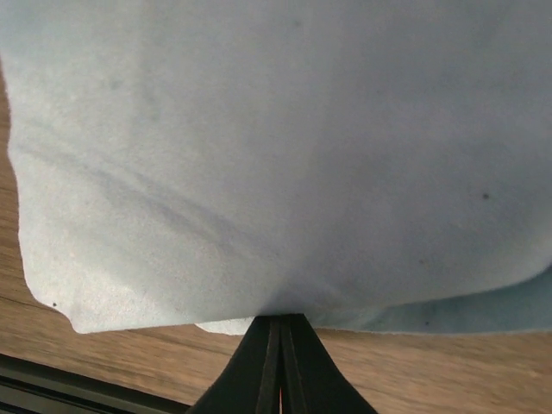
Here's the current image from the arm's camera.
**Please report the distance between the lens and the spot at pixel 236,341. Roughly is fine.**
4 inches.

**Give me the range from the camera to the spot at pixel 128,401. Roughly is fine.**
6 inches.

**How long would a straight line from the spot at pixel 15,14 to the spot at pixel 128,401 be? Roughly is fine.**
6 inches.

**Need to know the nearer one: the spot at pixel 307,313 or the spot at pixel 102,23.**
The spot at pixel 102,23.

**Depth estimate for the spot at pixel 153,128, please. Roughly is fine.**
3 inches.

**Could you check if the spot at pixel 435,175 is closer to the camera than 1 inch? True or false?**
False.

